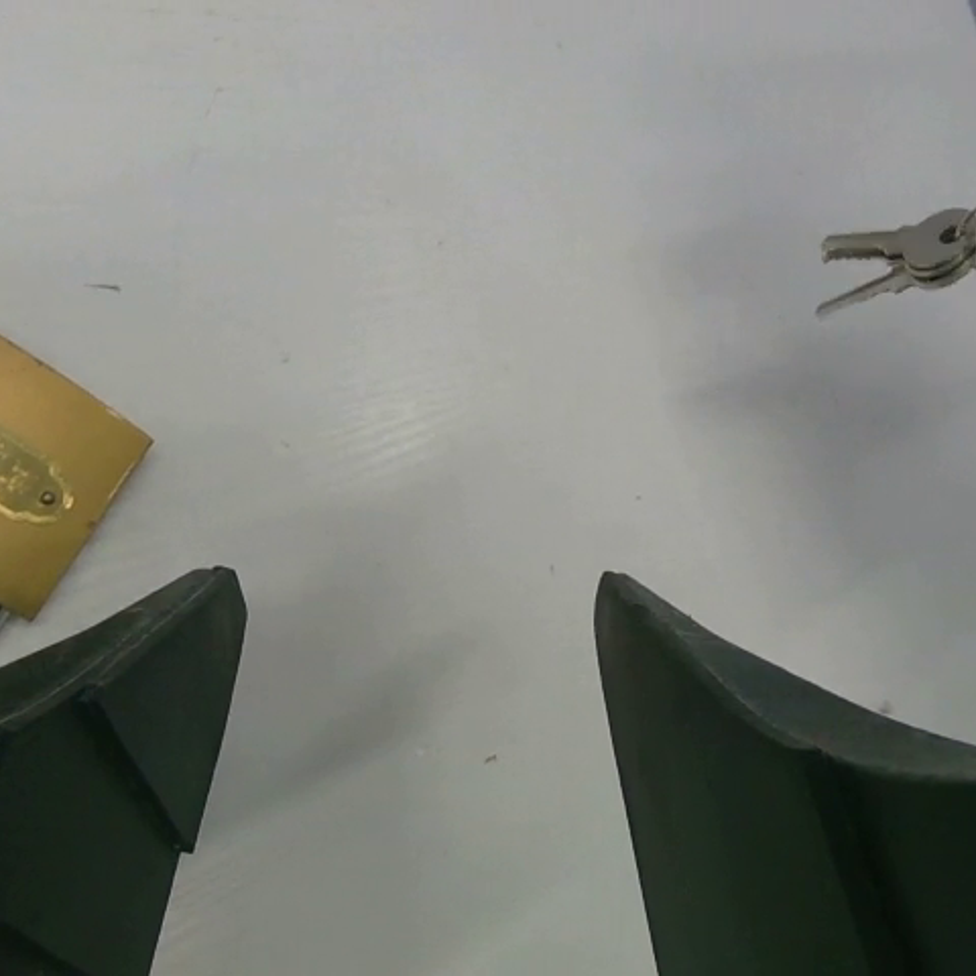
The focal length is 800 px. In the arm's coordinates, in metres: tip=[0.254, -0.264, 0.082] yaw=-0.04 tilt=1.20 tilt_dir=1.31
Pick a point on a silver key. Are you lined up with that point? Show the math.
Silver key: pixel (930, 253)
Spot straight below the gripper: (284, 616)
Error right in the picture: about 0.142 m
Error up in the picture: about 0.100 m
Picture right, in the arm's axes = (cos(yaw), sin(yaw)) = (cos(-0.04), sin(-0.04)) = (0.999, -0.040)
Picture up, in the arm's axes = (-sin(yaw), cos(yaw)) = (0.040, 0.999)
Move = error right * picture right + error up * picture up = 0.142 * (0.999, -0.040) + 0.100 * (0.040, 0.999) = (0.146, 0.094) m
Goal = tip + move = (0.254, -0.264) + (0.146, 0.094) = (0.400, -0.170) m
Distance to move = sqrt(0.146^2 + 0.094^2) = 0.174 m
Lined up (within 0.02 m)? 0.174 >= 0.02, so no
